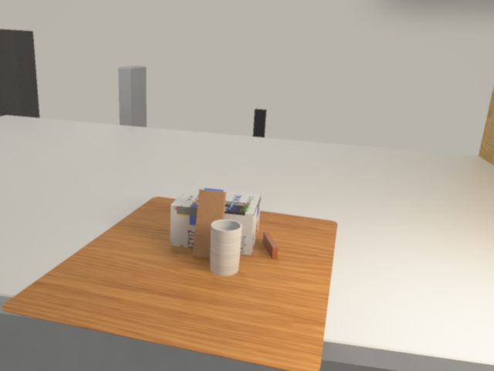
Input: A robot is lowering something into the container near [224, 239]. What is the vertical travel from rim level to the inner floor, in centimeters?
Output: 7
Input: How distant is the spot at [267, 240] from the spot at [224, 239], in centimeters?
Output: 12
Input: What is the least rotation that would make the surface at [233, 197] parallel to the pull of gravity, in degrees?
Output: 90
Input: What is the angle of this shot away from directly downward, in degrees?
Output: 73
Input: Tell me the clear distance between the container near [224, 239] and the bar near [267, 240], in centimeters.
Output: 6
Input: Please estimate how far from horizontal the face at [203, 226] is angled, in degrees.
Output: 71
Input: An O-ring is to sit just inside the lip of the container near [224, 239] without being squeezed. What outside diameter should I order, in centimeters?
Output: 4
